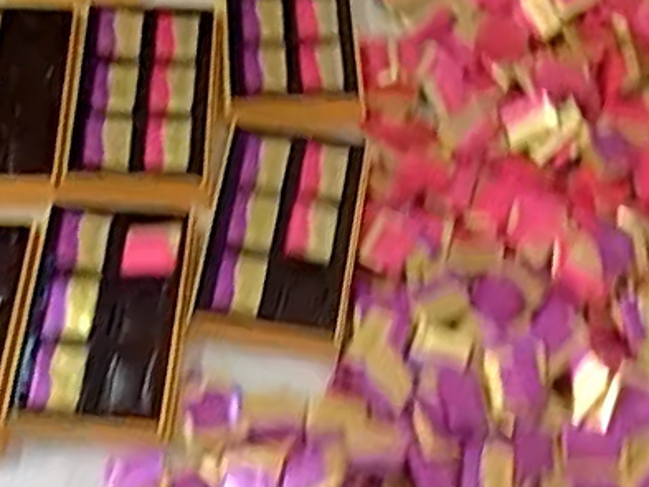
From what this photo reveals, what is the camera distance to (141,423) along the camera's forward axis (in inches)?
23.75

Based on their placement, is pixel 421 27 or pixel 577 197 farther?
pixel 421 27

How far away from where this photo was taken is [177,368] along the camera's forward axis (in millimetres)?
634

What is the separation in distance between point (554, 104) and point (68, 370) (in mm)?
419

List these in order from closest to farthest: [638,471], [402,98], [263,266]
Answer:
[638,471]
[263,266]
[402,98]

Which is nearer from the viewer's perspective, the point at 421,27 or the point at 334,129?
the point at 334,129

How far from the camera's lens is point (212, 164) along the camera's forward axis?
2.308 ft

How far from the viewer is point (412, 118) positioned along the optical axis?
0.743m

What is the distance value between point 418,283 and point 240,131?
0.577 feet

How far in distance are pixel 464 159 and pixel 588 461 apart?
246 millimetres

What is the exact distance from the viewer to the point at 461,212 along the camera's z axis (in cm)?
70.8

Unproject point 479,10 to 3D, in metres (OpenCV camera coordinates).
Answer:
(0.129, -0.192, 0.797)

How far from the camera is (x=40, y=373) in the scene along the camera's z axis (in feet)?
2.000

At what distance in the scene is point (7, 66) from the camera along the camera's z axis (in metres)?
0.771

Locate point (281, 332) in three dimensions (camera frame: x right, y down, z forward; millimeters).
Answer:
(-29, 60, 633)

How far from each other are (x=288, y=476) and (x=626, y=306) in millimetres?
252

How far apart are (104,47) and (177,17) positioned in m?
0.063

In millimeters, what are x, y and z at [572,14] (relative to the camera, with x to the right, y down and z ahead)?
(203, -188, 788)

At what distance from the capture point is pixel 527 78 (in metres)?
0.759

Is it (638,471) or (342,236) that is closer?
(638,471)

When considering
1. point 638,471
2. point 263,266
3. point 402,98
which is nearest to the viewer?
point 638,471

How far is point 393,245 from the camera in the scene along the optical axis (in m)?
0.686

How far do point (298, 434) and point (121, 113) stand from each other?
282 millimetres
